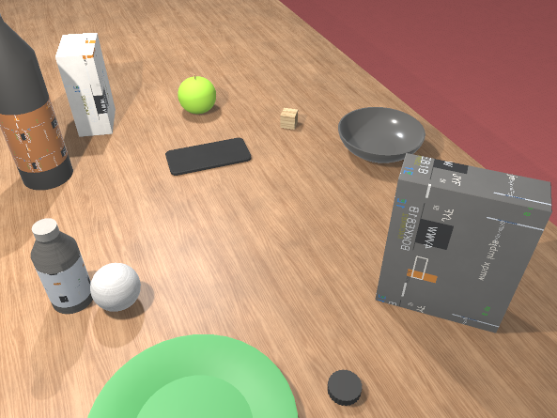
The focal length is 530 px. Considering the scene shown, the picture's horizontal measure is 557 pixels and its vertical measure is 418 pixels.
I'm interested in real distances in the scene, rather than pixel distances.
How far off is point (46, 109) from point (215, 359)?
1.652ft

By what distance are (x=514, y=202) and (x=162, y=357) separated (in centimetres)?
46.1

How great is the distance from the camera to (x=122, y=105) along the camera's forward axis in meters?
1.154

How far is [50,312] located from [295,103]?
2.182 feet

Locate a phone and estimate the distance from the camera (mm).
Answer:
(208, 156), 1002 mm

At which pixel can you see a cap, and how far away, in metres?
(344,387), 0.645 metres

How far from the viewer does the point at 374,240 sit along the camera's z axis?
84.7 cm

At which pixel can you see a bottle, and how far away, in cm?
(60,268), 68.3 cm

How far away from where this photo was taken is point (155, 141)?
105.3 centimetres

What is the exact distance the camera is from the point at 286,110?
108.3cm

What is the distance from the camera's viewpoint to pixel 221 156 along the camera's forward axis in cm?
100.2

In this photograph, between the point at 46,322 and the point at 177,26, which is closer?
the point at 46,322

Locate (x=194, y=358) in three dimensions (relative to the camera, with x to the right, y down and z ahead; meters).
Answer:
(-0.107, 0.191, 0.677)

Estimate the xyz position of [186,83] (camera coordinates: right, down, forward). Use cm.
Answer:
(-18.9, -25.9, 108.6)

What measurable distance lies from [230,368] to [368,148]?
535mm

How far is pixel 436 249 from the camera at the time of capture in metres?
0.657

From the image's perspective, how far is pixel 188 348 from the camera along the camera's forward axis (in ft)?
2.241

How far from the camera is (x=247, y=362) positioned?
0.669 meters

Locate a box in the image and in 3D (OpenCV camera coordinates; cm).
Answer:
(460, 239), at (21.9, 3.7, 63.4)

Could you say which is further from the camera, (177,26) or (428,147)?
(177,26)

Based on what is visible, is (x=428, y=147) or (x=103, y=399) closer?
(x=103, y=399)
